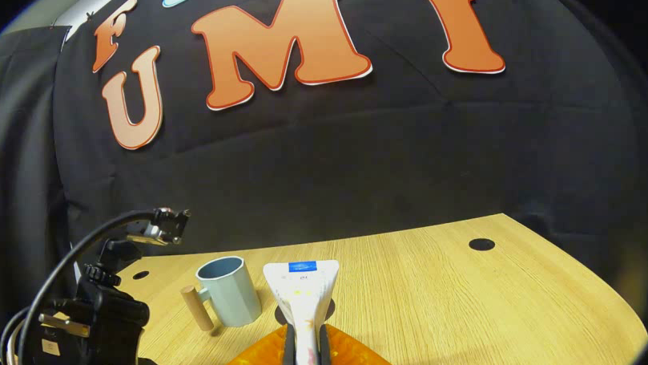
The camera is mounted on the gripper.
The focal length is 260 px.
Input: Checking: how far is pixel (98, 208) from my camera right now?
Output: 609 mm
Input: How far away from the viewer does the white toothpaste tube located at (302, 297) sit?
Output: 135 mm
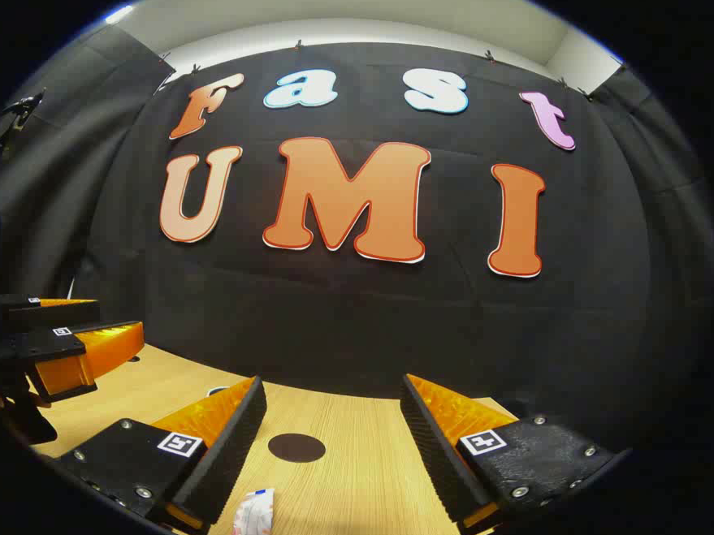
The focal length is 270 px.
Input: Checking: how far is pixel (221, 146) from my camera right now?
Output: 566 mm
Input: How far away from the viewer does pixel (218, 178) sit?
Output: 554 mm
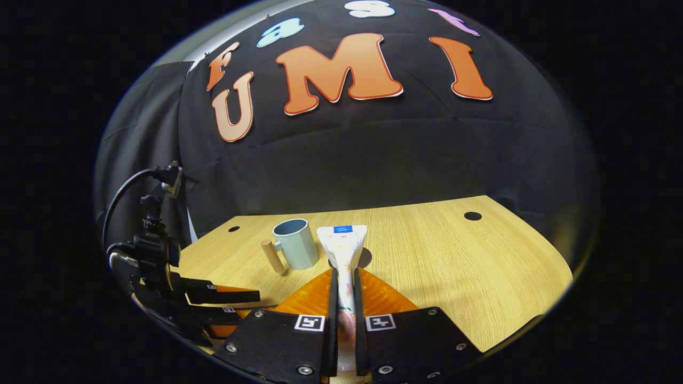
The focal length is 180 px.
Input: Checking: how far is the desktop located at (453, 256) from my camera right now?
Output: 236 mm
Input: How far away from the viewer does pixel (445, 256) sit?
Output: 245 mm
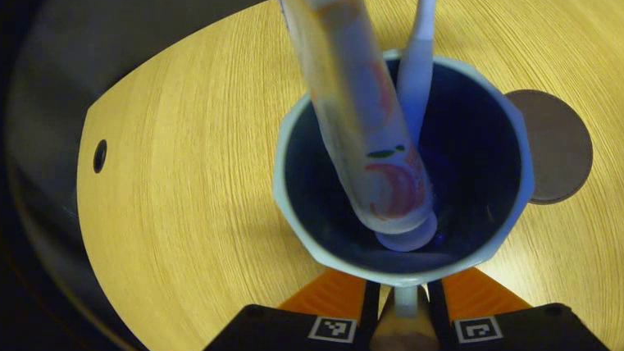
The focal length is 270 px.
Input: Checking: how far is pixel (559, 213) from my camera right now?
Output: 122 mm
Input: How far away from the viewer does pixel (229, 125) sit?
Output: 227 mm
